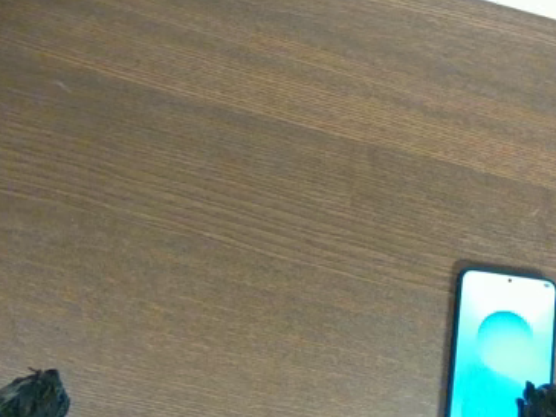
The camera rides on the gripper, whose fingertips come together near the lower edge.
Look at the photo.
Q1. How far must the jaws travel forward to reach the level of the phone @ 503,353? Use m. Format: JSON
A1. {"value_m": 0.217}

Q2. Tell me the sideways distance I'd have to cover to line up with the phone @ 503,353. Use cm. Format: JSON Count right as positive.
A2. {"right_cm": 14.9}

